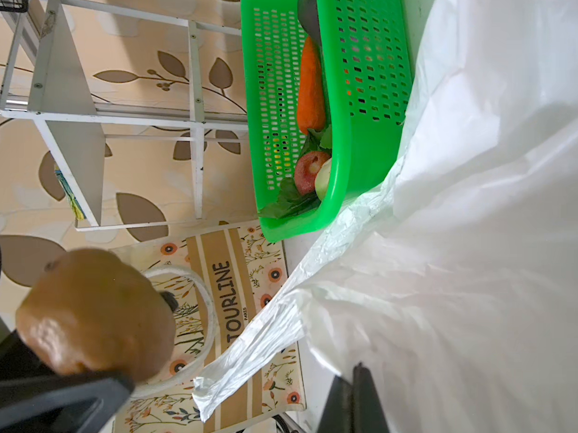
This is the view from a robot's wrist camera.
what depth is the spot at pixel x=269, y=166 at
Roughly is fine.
about 44 centimetres
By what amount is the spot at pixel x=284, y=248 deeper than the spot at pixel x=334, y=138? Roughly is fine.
about 49 centimetres
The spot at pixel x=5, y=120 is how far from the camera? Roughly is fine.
about 85 centimetres
